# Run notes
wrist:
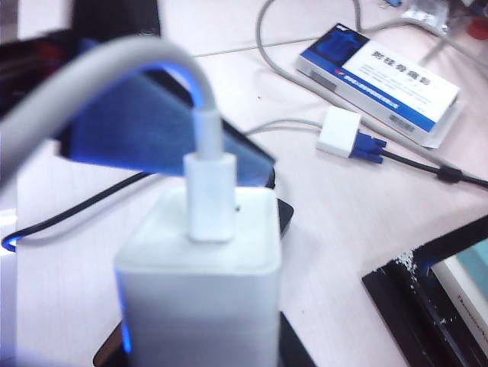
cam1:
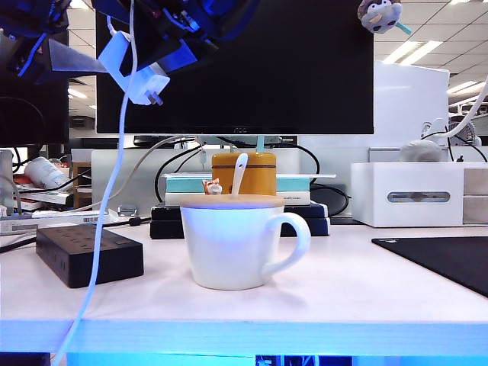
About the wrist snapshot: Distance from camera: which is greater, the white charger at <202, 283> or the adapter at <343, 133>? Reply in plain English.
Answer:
Of the white charger at <202, 283> and the adapter at <343, 133>, the one sitting further away is the adapter.
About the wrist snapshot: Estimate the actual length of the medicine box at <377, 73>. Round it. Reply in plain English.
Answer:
End to end, the medicine box at <377, 73> spans about 0.20m.
